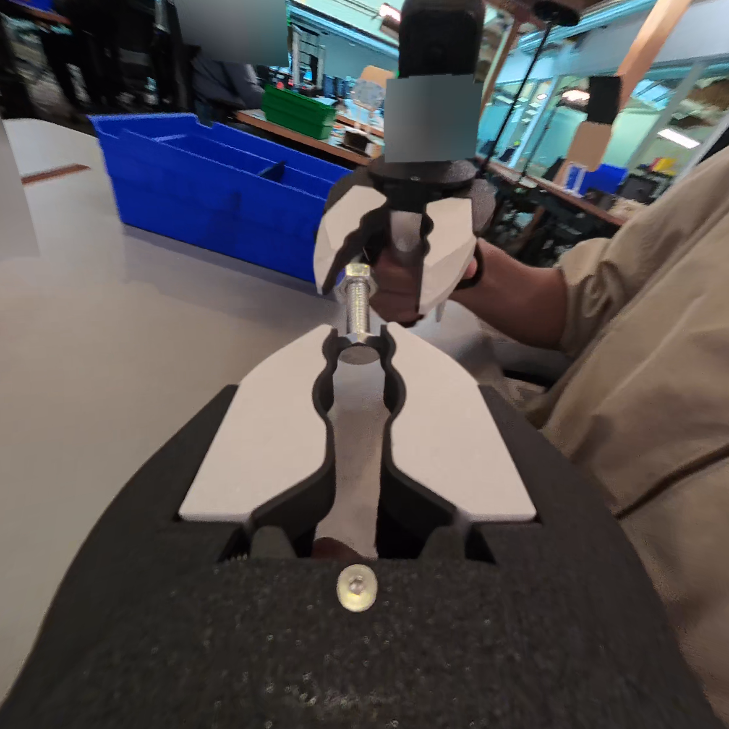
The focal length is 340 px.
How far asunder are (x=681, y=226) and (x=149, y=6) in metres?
3.84

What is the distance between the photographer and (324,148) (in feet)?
4.87

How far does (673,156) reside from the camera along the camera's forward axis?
3941 millimetres

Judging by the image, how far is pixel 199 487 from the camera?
0.07 meters

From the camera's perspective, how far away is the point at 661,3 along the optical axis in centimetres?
270.0

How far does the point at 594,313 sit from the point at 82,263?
52.5 cm

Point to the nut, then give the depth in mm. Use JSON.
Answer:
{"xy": [357, 273], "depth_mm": 140}

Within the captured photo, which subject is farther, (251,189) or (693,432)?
(251,189)

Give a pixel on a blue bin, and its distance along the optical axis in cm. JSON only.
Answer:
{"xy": [217, 185], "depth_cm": 34.1}

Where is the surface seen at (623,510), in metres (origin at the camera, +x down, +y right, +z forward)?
(0.113, 0.203, 0.271)

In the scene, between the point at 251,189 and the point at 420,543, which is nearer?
the point at 420,543

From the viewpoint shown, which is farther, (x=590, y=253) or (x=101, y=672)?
(x=590, y=253)

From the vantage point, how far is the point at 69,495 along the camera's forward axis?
171 mm

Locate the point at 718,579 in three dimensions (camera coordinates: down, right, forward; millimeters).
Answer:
(125, 207, 204)

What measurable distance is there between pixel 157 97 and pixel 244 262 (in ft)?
15.06

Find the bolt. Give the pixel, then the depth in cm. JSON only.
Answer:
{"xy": [357, 313], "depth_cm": 13.2}

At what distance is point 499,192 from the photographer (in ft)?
10.63

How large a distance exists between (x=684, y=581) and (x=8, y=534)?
37.1 cm

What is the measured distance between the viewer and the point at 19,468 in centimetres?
17.2

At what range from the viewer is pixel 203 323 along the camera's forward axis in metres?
0.30
